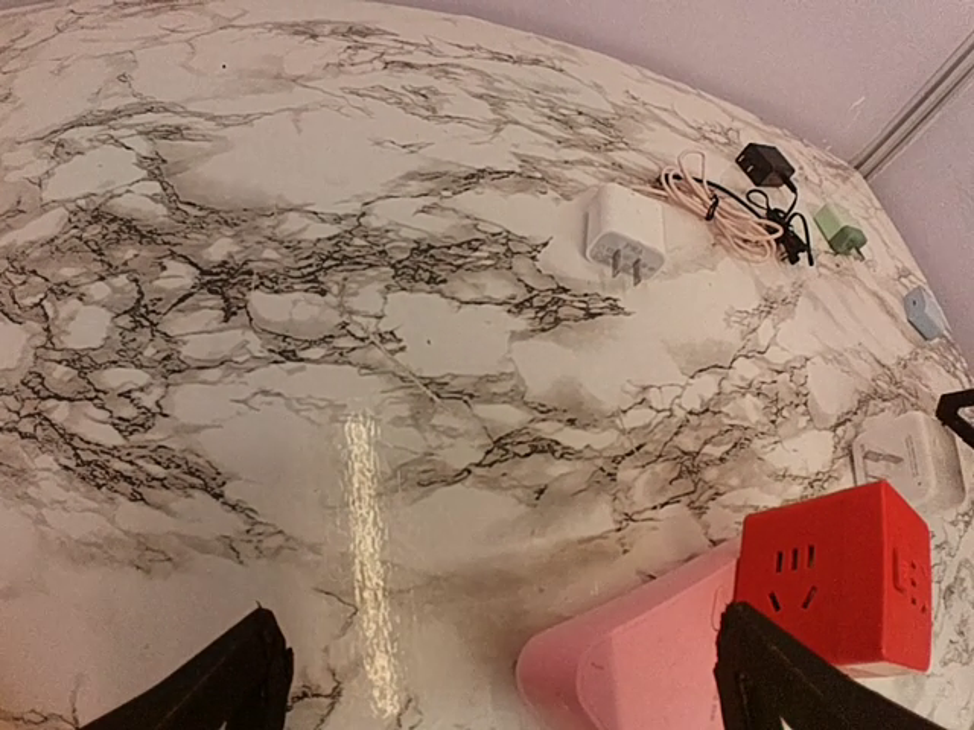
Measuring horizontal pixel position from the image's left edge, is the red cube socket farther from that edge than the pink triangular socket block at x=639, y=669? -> Yes
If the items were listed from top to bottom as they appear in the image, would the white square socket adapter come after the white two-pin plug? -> Yes
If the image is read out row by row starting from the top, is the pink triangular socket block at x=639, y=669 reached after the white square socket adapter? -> Yes
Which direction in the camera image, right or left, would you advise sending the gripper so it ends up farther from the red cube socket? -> Left
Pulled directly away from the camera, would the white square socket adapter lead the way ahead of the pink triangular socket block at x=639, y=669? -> Yes
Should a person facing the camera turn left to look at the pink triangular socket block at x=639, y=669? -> Yes
